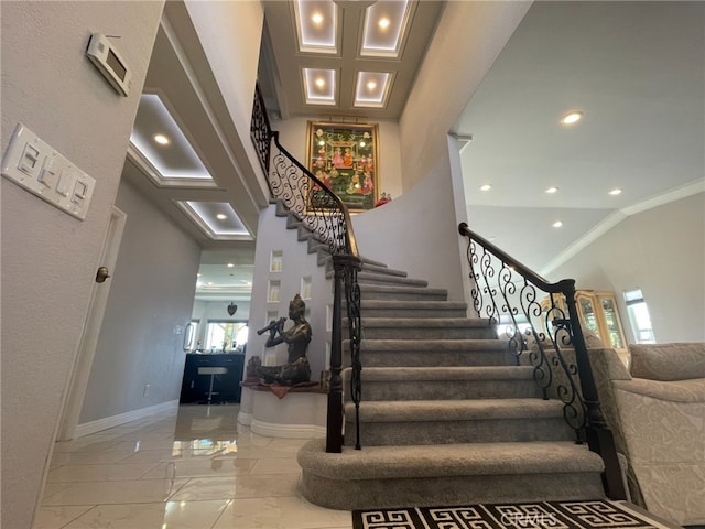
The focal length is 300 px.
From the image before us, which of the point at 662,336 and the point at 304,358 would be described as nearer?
the point at 304,358

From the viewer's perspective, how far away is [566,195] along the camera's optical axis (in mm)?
4789

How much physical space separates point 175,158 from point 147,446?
3.04m

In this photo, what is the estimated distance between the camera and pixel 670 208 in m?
4.82

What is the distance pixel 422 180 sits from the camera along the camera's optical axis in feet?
14.1

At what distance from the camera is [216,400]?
19.0ft

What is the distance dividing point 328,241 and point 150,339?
9.70 feet

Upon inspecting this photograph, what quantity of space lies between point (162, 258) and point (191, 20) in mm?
3497

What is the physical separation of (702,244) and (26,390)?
7193 millimetres

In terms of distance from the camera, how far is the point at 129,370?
3.86 metres

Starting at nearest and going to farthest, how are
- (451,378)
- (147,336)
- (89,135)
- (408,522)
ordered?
1. (89,135)
2. (408,522)
3. (451,378)
4. (147,336)

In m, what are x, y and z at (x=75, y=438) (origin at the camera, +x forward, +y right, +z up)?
(2.96, -2.76, -1.73)

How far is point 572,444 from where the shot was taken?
1.61m

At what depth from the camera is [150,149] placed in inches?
135

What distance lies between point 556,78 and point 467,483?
3304 mm

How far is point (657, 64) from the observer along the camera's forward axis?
98.4 inches

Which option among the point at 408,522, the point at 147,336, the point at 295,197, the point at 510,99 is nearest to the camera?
the point at 408,522

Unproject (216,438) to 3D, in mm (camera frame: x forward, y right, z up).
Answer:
(2953, -1352, -1725)

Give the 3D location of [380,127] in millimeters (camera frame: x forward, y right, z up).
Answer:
(6504, 615, 3003)

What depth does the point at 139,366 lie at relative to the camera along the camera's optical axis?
4066 millimetres

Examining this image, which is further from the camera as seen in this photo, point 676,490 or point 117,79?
point 676,490

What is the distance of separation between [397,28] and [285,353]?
5.41m

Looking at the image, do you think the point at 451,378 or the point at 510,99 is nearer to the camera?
the point at 451,378
